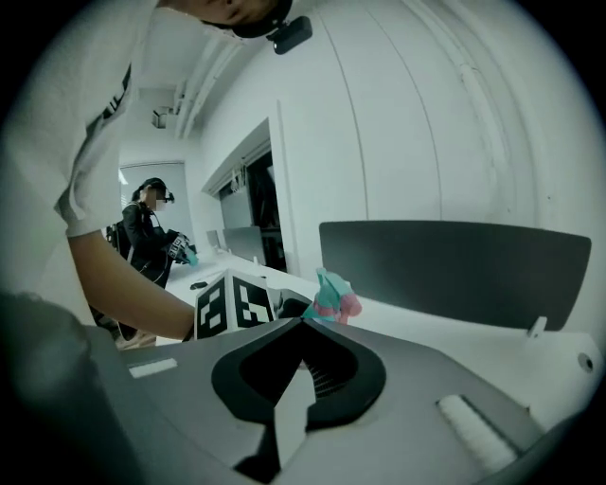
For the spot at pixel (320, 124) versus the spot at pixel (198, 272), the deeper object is the spot at pixel (198, 272).
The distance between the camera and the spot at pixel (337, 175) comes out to 64 centimetres.
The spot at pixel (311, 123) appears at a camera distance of 64 centimetres.
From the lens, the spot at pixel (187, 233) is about 216 centimetres away.
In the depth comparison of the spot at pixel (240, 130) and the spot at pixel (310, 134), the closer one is the spot at pixel (310, 134).
